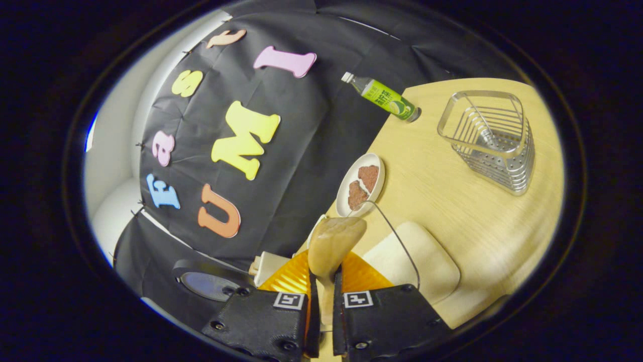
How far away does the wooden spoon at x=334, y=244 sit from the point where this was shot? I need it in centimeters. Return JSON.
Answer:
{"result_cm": 9.3}
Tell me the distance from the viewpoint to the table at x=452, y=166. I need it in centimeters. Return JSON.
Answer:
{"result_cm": 21.2}
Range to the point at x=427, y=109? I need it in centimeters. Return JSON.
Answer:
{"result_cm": 32.2}
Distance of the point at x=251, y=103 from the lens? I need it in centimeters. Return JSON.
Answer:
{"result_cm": 61.9}
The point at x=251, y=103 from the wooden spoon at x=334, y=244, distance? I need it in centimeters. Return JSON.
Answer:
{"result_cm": 77.7}
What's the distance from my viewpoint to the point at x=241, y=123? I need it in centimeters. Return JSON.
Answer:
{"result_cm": 64.4}
